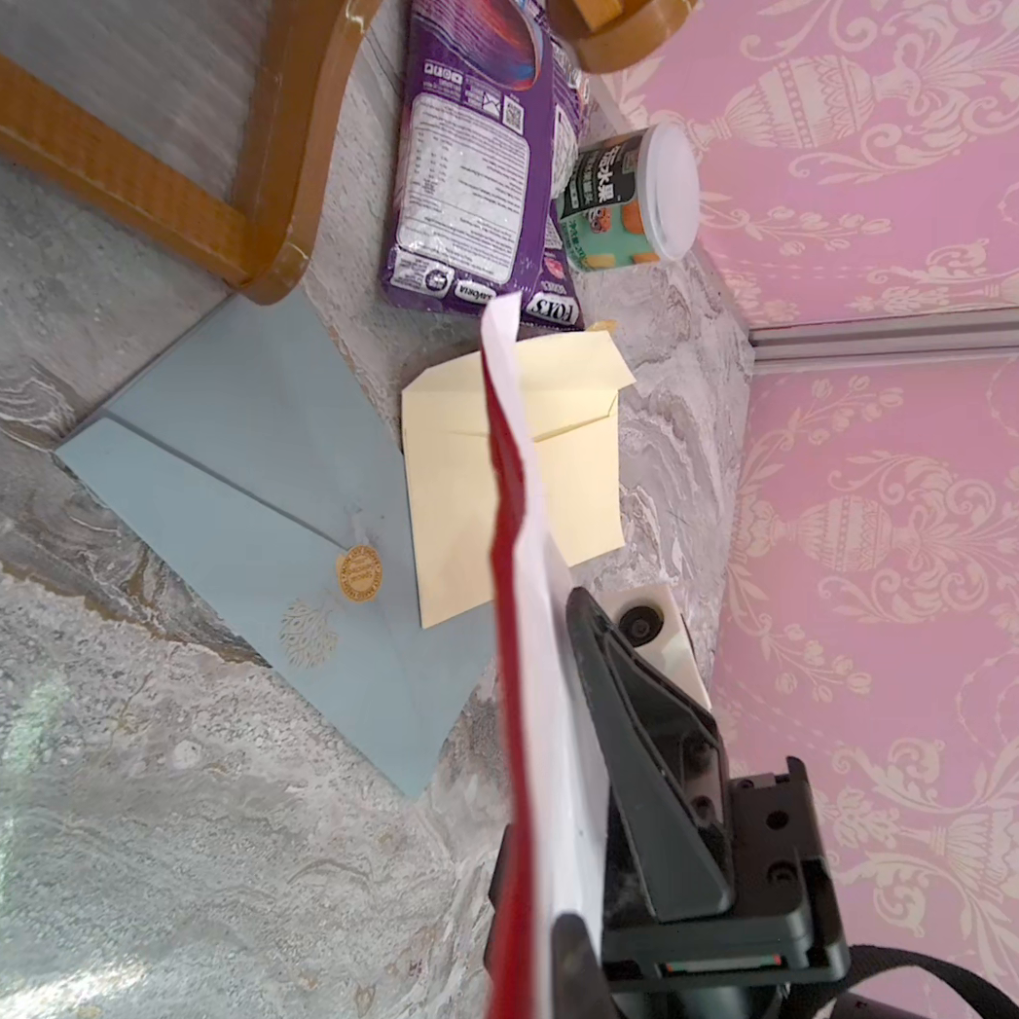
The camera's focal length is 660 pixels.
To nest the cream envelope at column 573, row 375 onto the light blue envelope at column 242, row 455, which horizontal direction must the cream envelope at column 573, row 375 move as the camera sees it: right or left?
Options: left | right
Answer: left
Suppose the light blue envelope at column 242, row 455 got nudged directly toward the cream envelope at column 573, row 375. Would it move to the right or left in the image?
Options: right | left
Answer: right
